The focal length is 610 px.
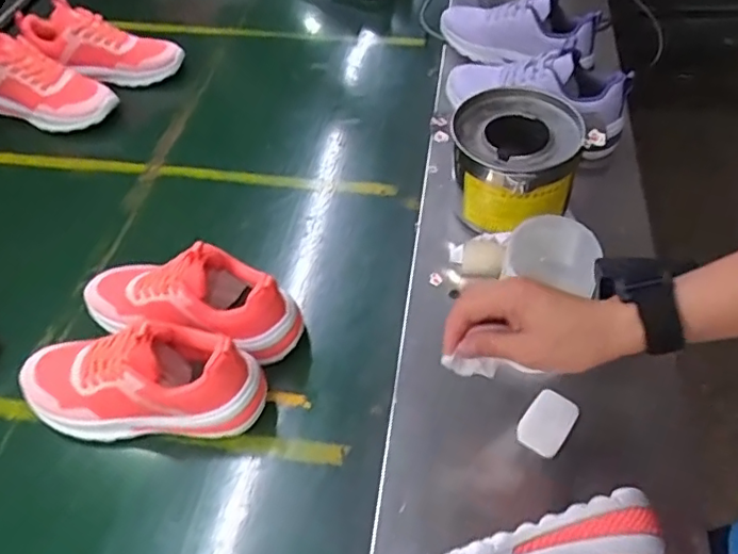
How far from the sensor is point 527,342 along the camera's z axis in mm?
400

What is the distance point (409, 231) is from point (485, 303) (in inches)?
13.06

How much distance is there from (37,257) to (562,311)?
696 millimetres

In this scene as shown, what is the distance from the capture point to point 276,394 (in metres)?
0.620

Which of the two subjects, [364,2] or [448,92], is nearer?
[448,92]

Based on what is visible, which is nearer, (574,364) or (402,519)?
(574,364)

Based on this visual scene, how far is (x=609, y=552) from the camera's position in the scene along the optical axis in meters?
0.413

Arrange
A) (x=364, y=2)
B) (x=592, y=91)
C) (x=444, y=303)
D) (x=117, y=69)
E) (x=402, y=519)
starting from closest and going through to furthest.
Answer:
1. (x=402, y=519)
2. (x=444, y=303)
3. (x=592, y=91)
4. (x=117, y=69)
5. (x=364, y=2)

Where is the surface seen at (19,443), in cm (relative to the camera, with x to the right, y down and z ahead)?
(-32.9, 15.6, 60.8)

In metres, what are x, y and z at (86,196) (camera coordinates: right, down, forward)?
(-0.377, -0.109, 0.836)

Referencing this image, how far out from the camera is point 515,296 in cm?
39.4

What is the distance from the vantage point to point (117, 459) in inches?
23.25

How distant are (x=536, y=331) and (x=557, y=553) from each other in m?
0.152

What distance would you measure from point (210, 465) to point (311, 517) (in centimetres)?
11.1

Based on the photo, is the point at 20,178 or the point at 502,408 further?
the point at 20,178

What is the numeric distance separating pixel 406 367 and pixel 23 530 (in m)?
0.362

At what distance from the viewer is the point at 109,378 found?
1.839 feet

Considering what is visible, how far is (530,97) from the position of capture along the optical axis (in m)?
0.668

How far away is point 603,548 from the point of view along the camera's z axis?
16.31 inches

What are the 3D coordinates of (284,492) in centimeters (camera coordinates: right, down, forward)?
(-7.4, 19.1, 56.0)

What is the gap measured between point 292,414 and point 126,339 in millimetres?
170

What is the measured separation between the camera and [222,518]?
55.4 centimetres

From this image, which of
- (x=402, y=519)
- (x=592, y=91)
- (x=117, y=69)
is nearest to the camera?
(x=402, y=519)
